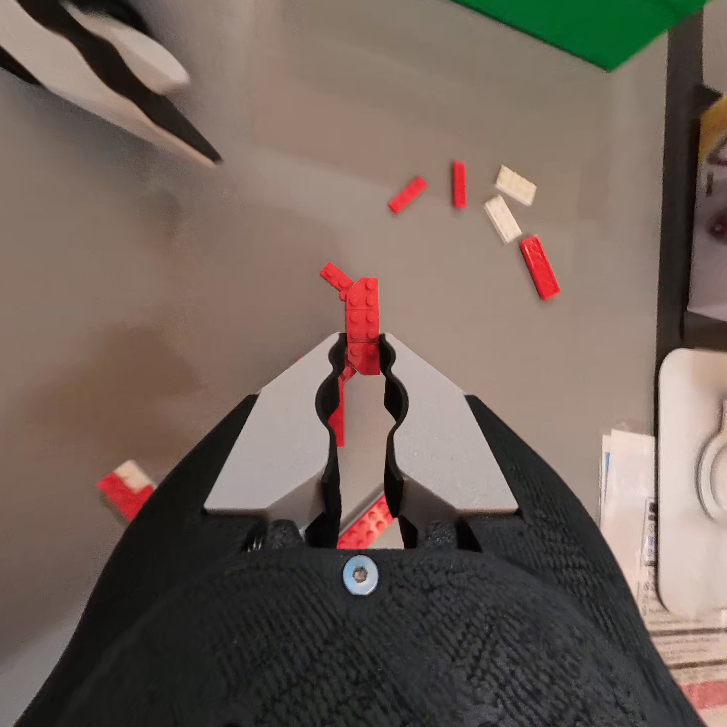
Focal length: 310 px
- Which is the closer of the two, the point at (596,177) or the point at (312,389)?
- The point at (312,389) is nearer the lens.
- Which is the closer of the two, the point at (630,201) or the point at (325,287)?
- The point at (325,287) is nearer the lens.
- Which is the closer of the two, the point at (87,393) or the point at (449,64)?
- The point at (87,393) is nearer the lens.
